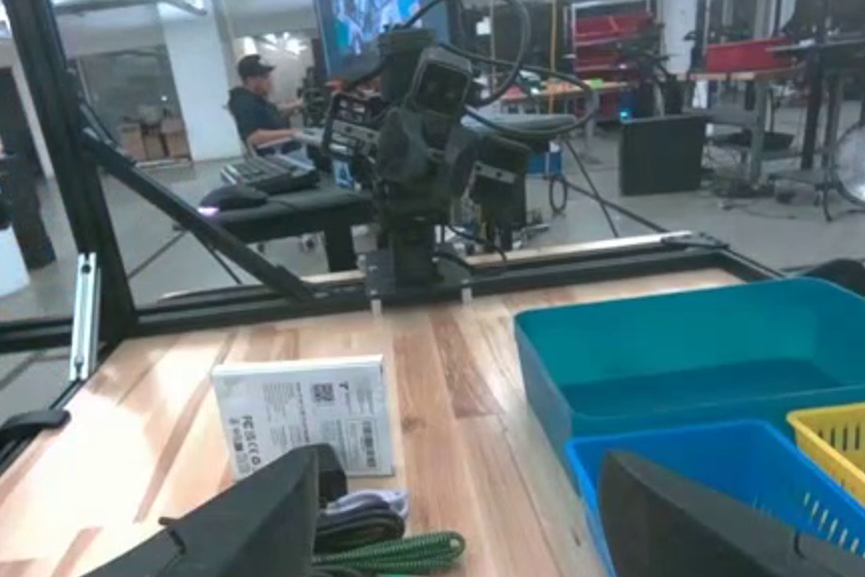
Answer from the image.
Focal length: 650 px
1. Pushing it away from the image centre, which direction does the blue tray @ 737,455 go: right or left?
right
2. Swinging the camera to the left, is the blue tray @ 737,455 lost from view earlier or later than the middle of the current shot?
earlier
